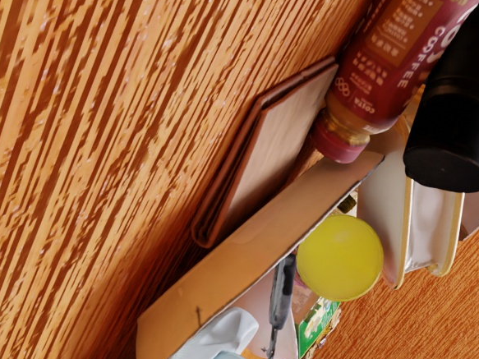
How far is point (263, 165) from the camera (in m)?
0.473
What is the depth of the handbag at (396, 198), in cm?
66.6
